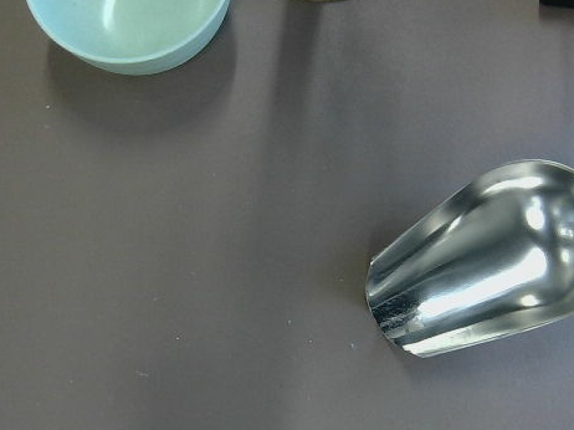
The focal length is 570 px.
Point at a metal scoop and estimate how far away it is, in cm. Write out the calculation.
Location: (514, 252)
Opposite edges: (505, 166), (556, 319)
Size in the image = sqrt((556 - 505)^2 + (319 - 166)^2) = 161 px
Actual size ≈ 9.7 cm
Distance from the camera = focal length * actual size / size in the image = 570 * 9.7 / 161 = 34.3 cm
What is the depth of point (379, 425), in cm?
36.4
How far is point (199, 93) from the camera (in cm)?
40.0
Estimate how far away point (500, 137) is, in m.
0.385
